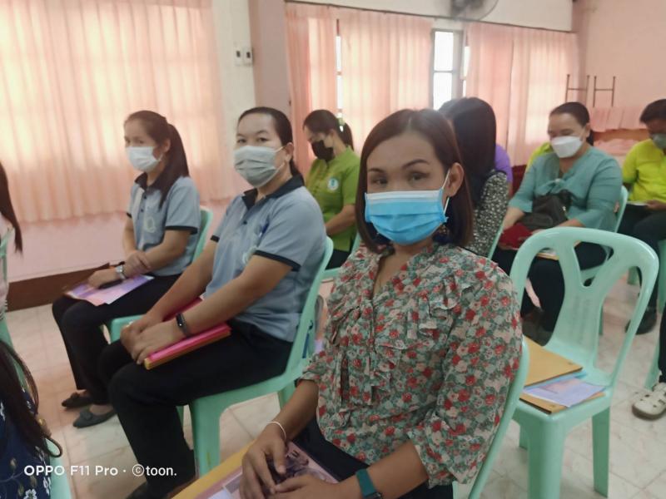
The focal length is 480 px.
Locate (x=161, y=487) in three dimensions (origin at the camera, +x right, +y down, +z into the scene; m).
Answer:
(-0.49, 0.68, 1.38)

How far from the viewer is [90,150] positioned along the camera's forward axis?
3.27 m

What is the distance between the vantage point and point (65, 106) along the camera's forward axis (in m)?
3.16

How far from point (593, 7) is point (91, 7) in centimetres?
542

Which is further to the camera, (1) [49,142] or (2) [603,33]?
(2) [603,33]

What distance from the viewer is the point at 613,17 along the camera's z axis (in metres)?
5.45

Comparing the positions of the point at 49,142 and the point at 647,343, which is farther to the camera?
the point at 49,142

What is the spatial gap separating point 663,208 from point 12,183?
4025 millimetres

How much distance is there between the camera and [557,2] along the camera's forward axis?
561 centimetres

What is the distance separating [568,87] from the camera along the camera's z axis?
584 cm

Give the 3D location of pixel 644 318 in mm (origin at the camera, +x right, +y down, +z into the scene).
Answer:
(1711, 382, 2639)

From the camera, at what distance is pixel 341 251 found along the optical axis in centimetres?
264

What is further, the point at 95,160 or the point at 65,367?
the point at 95,160

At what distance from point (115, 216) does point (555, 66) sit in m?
5.14

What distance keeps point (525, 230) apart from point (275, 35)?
242 cm

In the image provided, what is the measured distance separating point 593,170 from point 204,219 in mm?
1928

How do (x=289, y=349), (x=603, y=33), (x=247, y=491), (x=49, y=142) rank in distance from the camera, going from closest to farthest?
(x=247, y=491)
(x=289, y=349)
(x=49, y=142)
(x=603, y=33)

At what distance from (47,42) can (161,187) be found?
5.94 ft

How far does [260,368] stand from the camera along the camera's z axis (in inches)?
56.5

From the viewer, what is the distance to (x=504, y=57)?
17.3ft

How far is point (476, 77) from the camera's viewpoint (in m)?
5.12

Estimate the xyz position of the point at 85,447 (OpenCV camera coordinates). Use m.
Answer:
(-0.96, 0.77, 1.86)

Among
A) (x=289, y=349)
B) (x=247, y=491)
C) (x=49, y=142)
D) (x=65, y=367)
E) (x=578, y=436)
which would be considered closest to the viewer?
(x=247, y=491)
